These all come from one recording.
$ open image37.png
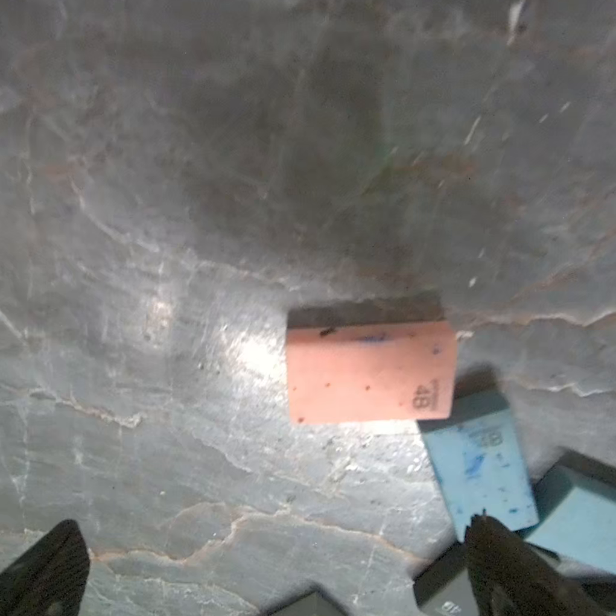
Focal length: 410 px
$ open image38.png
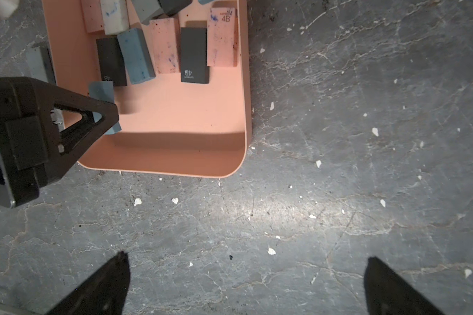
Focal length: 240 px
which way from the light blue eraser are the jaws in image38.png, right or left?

right

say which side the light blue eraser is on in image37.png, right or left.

right

